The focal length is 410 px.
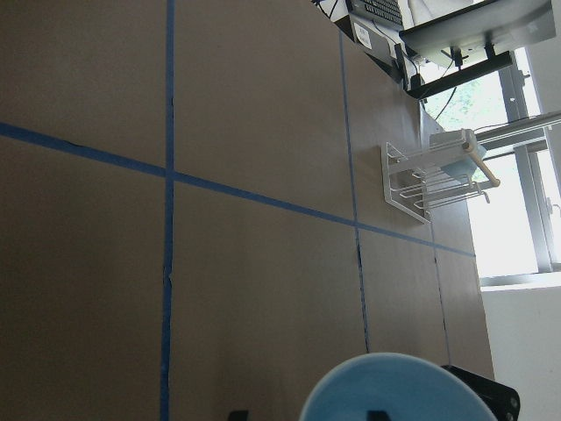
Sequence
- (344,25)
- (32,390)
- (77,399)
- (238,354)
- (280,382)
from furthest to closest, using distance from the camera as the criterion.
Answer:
(344,25)
(280,382)
(238,354)
(77,399)
(32,390)

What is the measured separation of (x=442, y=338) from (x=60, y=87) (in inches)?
36.31

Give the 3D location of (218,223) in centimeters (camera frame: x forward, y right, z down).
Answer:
(46.1, -7.0, 1.2)

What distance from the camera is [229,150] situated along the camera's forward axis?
1.629 ft

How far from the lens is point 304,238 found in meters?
0.588

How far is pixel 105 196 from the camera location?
359mm

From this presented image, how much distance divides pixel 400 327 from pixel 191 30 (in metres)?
0.628

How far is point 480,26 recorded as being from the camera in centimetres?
101.8

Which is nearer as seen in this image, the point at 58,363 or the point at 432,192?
the point at 58,363

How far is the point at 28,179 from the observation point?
31.2cm

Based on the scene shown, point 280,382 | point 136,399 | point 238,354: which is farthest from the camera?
point 280,382

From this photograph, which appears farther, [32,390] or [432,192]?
[432,192]

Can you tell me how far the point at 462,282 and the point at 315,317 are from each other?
759mm

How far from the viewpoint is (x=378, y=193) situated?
2.689ft

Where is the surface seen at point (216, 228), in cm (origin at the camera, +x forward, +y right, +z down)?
(45.6, -7.3, 1.7)

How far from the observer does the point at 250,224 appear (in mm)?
502

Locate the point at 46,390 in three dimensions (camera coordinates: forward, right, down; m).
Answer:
(0.295, -0.171, 0.130)

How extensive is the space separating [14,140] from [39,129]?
0.023 metres

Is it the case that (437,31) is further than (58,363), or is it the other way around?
(437,31)

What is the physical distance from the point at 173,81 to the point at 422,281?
71.1 centimetres

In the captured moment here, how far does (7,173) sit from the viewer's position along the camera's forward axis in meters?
0.301

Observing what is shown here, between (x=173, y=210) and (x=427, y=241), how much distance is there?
0.751m

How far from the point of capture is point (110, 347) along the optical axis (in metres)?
0.338
